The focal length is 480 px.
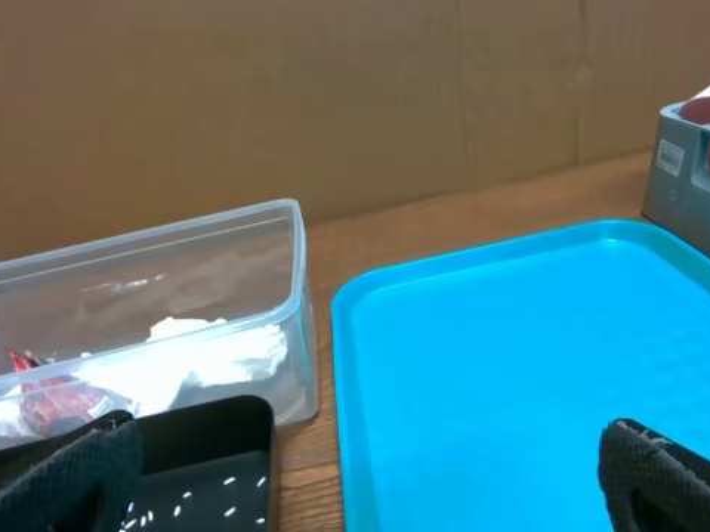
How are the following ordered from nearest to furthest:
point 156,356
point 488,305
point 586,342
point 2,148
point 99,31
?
point 156,356 < point 586,342 < point 488,305 < point 99,31 < point 2,148

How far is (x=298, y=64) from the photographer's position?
0.53m

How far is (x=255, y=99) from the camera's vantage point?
0.55m

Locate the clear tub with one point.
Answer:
(194, 296)

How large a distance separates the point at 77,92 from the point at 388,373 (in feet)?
1.55

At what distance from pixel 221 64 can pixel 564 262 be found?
0.41 m

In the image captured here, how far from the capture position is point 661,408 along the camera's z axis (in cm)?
27.6

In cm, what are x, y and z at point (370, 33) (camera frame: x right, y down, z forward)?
(1.7, -25.3, 52.1)

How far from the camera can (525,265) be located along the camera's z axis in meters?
0.44

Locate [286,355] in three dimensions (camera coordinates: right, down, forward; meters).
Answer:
(-0.041, 0.054, 0.292)

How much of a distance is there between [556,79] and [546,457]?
45.8 cm

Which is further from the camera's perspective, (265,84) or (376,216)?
(376,216)

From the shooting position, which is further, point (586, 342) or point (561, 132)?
point (561, 132)

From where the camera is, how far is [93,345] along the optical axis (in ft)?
1.52

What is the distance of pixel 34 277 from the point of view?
16.91 inches

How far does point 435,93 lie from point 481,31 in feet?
0.27

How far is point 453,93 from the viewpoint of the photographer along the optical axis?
0.56 m

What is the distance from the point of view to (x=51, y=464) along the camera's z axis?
0.235 ft
